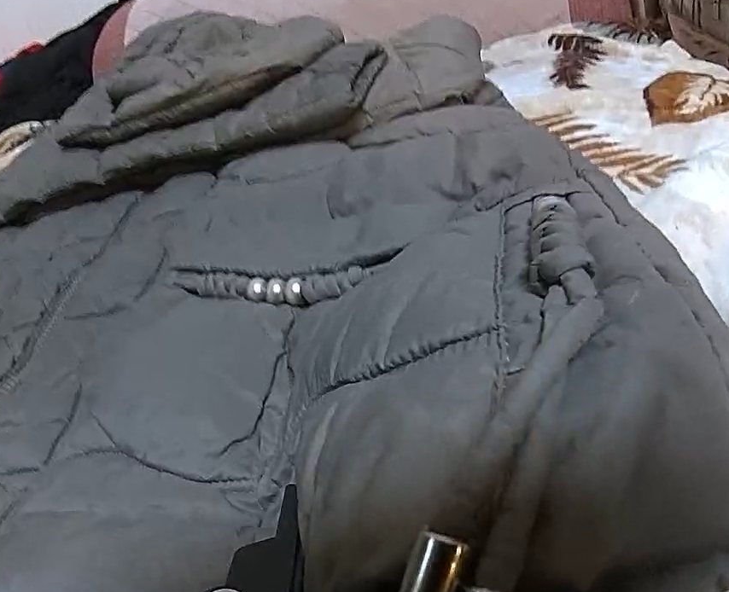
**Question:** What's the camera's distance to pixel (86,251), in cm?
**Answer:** roughly 30.6 cm

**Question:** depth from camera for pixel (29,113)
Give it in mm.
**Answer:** roughly 777 mm

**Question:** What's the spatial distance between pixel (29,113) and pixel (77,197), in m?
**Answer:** roughly 0.605 m

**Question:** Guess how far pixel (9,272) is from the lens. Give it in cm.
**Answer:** roughly 31.6 cm

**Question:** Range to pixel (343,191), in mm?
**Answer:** roughly 264 mm

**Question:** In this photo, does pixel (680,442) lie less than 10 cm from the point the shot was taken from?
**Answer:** yes

